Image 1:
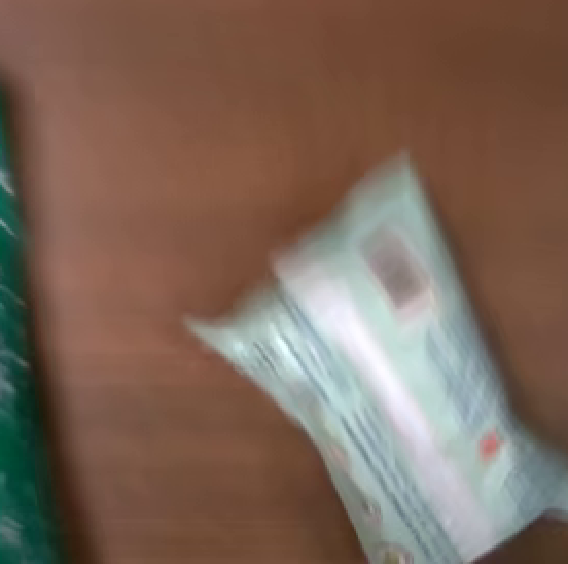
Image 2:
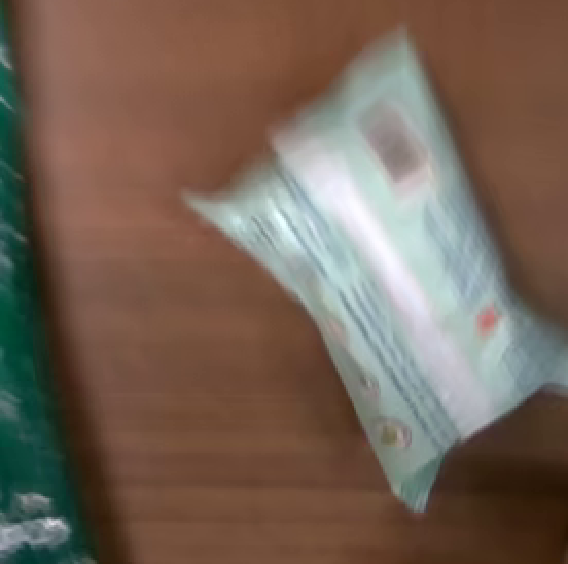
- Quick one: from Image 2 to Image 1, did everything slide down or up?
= down
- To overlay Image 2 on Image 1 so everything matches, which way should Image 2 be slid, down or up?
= down
